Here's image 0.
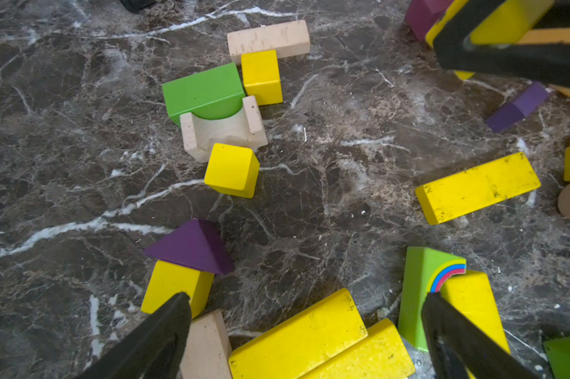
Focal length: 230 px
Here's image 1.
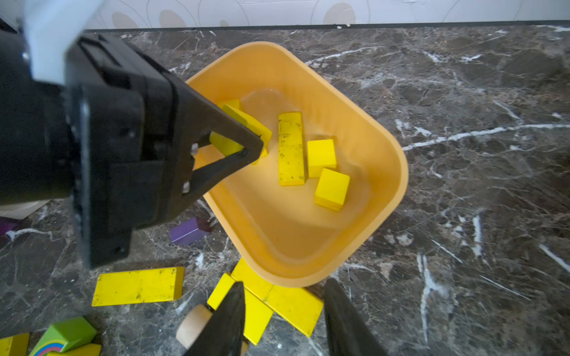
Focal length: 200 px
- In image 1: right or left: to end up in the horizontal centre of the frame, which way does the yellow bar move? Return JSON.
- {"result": "right"}
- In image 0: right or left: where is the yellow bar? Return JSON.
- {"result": "right"}
